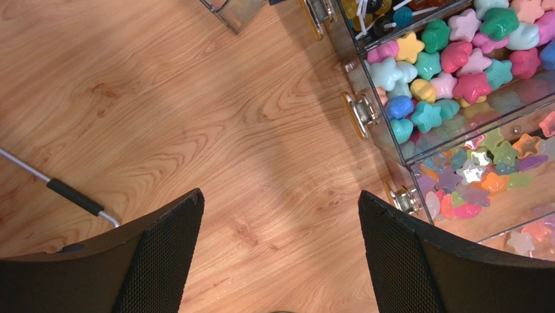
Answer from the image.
Question: Check whether the distance from the camera to the surface at <165, 229> is below 0.06 meters. Return a boolean.
Answer: false

Question: Check whether the distance from the camera to the surface at <375, 135> is below 0.4 meters. Return a boolean.
Answer: true

Question: Check whether the distance from the camera to the surface at <15, 92> is below 0.13 meters. Return a boolean.
Answer: false

Question: Check whether the distance from the camera to the surface at <477, 87> is below 0.1 meters. Return a boolean.
Answer: false

Question: Check whether the distance from the camera to the surface at <195, 164> is below 0.1 meters. Return a boolean.
Answer: false

Question: Check whether the distance from the camera to the surface at <166, 106> is below 0.11 meters. Return a boolean.
Answer: false

